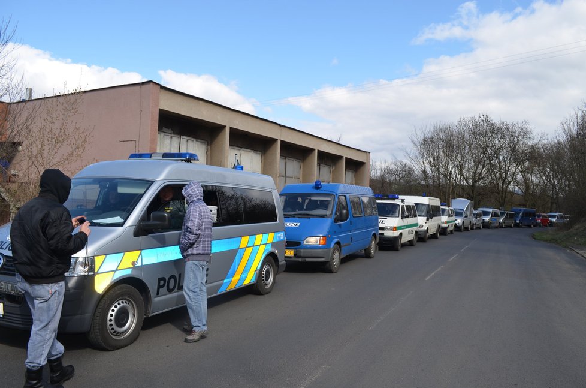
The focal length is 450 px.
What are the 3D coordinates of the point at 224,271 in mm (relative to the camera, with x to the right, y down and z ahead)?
(-1081, 1227, 7047)

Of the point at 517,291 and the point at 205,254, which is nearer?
the point at 205,254

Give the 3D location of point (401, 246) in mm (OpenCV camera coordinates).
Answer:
(4914, 2369, 20328)

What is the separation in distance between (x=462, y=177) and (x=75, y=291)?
53.7 metres

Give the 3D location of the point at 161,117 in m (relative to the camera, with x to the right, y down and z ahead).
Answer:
(-5.47, -3.16, 18.59)

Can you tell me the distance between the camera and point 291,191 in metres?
12.7

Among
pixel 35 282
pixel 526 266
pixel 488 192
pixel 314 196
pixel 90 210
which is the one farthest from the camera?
pixel 488 192

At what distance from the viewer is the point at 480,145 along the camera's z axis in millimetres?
54656

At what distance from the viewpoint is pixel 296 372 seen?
4.79m

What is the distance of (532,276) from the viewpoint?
40.6 feet

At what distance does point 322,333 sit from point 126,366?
2637 mm

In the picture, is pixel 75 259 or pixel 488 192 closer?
pixel 75 259

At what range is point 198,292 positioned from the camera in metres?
5.65

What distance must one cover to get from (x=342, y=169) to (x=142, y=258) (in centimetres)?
2820

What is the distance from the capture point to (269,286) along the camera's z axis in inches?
342

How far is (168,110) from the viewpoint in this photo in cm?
1720

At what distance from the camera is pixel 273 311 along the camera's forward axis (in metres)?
7.43

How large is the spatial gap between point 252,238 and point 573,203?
3388 centimetres

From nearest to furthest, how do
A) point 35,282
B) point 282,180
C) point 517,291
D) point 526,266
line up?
1. point 35,282
2. point 517,291
3. point 526,266
4. point 282,180

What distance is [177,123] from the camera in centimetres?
1938

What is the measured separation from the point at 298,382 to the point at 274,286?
506 centimetres

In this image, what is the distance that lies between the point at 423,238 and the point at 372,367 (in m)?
19.1

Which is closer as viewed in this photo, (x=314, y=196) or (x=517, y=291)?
(x=517, y=291)
